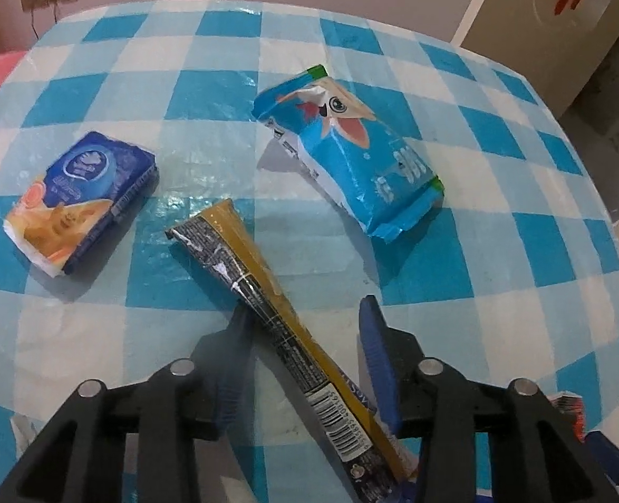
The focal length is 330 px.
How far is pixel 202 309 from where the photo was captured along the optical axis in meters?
0.13

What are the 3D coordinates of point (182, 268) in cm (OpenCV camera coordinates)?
(-5.4, 0.8, 13.2)

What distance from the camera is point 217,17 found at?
229 millimetres

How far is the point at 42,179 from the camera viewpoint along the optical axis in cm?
11.7

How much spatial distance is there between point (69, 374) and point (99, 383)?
0.190ft

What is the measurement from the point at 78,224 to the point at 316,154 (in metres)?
0.12

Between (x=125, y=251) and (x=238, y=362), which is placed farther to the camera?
(x=125, y=251)

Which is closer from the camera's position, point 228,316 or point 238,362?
point 238,362

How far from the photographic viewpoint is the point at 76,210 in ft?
0.38

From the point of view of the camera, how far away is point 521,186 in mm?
208

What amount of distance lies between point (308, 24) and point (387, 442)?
319 millimetres

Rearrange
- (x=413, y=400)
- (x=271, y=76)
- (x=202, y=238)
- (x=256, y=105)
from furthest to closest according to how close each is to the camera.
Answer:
(x=271, y=76) → (x=256, y=105) → (x=202, y=238) → (x=413, y=400)

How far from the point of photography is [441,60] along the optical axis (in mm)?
274

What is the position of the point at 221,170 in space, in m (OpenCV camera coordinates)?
(-0.045, -0.041, 0.158)

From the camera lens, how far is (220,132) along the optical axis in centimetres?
16.9

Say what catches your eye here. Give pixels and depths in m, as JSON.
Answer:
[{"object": "blue-and-white checked tablecloth", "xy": [418, 55], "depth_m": 0.266}]

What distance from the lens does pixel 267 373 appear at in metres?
0.12

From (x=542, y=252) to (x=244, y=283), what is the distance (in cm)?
19.8
